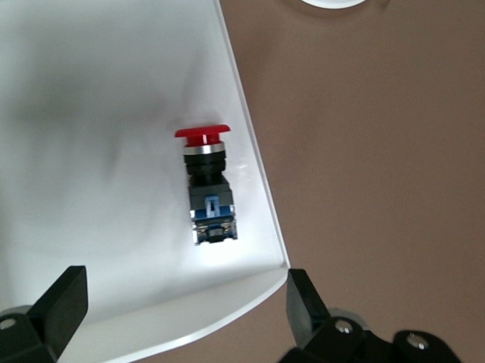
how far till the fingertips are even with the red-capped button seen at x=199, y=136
96 millimetres

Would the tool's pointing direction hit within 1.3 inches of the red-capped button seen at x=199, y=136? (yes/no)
no

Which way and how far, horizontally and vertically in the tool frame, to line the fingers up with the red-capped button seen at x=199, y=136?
2 millimetres to the right / 61 millimetres up

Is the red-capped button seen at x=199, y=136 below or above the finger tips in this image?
above

